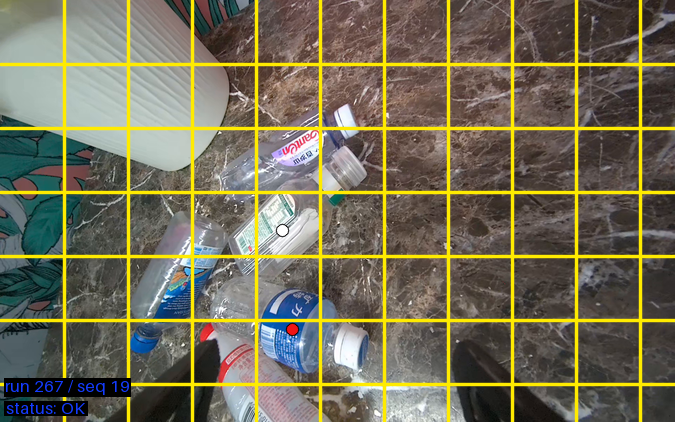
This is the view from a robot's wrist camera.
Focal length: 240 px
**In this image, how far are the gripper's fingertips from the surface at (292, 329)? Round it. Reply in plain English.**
I'd put it at 5 inches.

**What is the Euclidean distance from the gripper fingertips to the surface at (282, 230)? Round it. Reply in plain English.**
About 6 inches straight-line.

